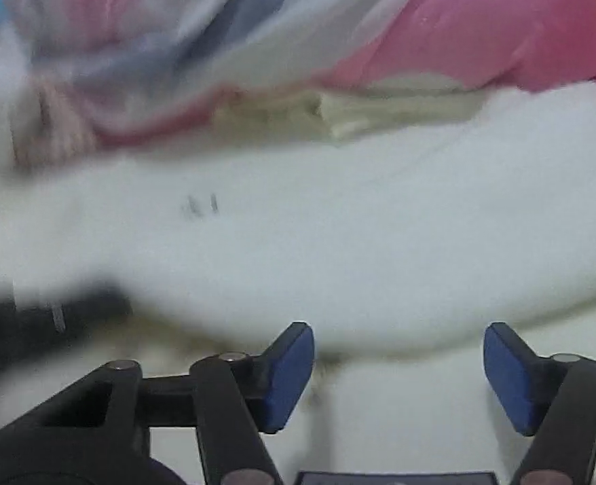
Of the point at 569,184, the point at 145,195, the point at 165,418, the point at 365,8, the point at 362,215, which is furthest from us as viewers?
the point at 145,195

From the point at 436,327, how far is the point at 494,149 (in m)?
0.13

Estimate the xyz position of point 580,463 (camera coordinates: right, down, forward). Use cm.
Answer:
(3.6, 3.0, 5.5)

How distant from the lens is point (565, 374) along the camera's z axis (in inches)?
3.34

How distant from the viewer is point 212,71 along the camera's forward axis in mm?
372

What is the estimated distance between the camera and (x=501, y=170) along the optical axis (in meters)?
0.26

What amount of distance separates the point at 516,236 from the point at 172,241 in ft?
0.63

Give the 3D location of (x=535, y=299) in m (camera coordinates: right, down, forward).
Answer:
(0.094, 0.024, 0.188)

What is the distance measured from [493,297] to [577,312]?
3.6cm

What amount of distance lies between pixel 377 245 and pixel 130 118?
10.89 inches

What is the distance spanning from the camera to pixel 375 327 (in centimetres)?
20.7

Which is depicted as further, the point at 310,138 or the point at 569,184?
the point at 310,138

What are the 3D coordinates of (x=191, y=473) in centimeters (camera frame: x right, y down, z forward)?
(-3.9, 7.8, 15.9)

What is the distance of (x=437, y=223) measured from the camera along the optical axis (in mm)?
253

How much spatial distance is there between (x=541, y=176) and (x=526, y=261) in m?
0.07

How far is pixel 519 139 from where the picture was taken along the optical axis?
26.4 centimetres

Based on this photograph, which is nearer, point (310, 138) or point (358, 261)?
point (358, 261)

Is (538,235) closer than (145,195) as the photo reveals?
Yes

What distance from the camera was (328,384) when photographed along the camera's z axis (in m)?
0.19

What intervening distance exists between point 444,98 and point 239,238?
0.19m

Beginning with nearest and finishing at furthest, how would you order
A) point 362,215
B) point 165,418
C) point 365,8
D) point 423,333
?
1. point 165,418
2. point 423,333
3. point 362,215
4. point 365,8

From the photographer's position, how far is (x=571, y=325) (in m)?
0.18

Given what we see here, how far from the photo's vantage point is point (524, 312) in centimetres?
18.8
